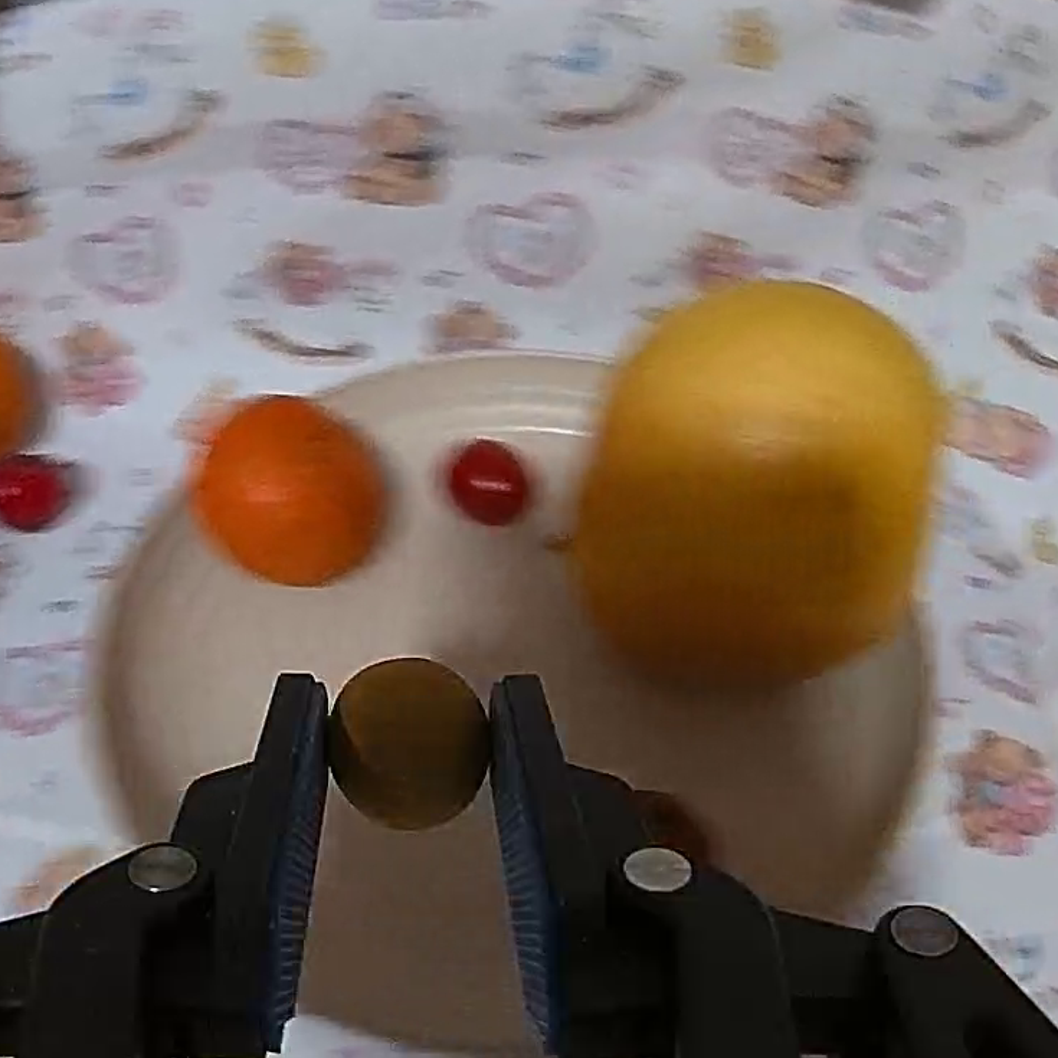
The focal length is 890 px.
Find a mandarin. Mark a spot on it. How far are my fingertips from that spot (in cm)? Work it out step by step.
Where the fingertips would meet: at (415, 715), depth ≈ 12.9 cm
Mandarin: at (291, 497), depth ≈ 20.9 cm
Ahead = object depth − fingertip depth = 20.9 − 12.9 = 8.0 cm
Right of the fingertips ≈ -2.9 cm
Down from the fingertips ≈ -3.1 cm
Distance = √(ahead² + right² + down²) = √(8.0² + (-2.9)² + (-3.1)²) = 9.1 cm
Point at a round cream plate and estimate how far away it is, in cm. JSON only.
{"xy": [795, 783], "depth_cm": 17.2}
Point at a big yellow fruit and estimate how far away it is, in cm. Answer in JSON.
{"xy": [770, 432], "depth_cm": 14.6}
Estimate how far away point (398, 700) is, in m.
0.115
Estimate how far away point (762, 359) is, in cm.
15.0
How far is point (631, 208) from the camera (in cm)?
25.5
